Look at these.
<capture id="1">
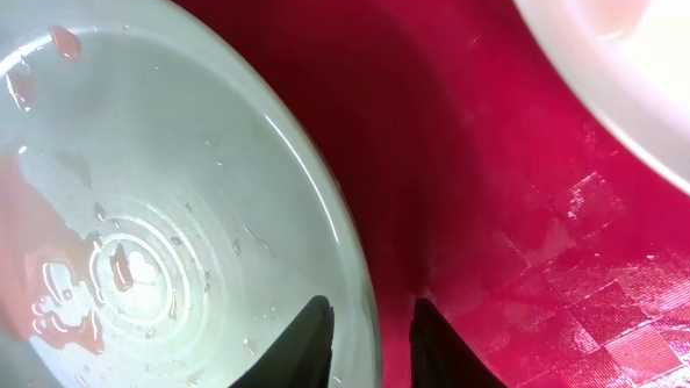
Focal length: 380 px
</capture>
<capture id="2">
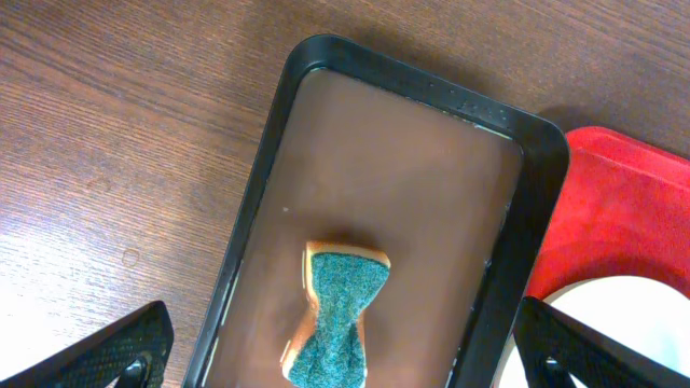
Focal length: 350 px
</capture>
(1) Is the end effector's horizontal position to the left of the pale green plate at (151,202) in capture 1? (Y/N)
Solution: N
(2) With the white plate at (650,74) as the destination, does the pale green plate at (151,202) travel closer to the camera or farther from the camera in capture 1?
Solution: Closer
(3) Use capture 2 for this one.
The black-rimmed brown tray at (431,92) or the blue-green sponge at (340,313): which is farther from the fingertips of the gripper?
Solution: The black-rimmed brown tray
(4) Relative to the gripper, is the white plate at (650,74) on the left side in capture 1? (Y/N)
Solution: N
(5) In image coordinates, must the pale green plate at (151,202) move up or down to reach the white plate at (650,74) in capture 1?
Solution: Up
